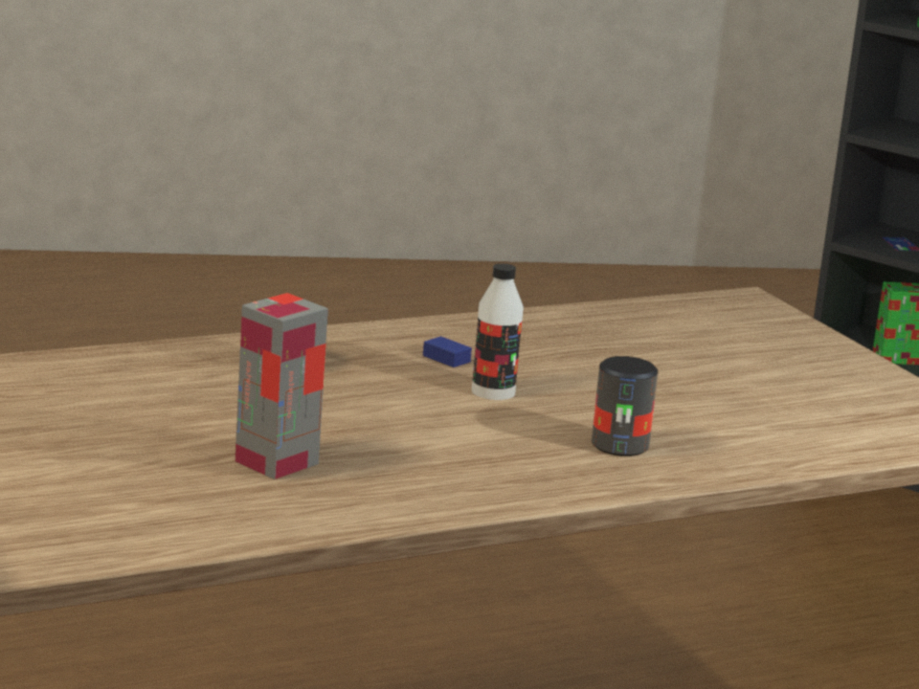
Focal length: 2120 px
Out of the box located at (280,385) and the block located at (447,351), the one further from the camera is the block.
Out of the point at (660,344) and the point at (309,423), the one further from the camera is the point at (660,344).
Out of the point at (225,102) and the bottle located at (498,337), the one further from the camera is the point at (225,102).
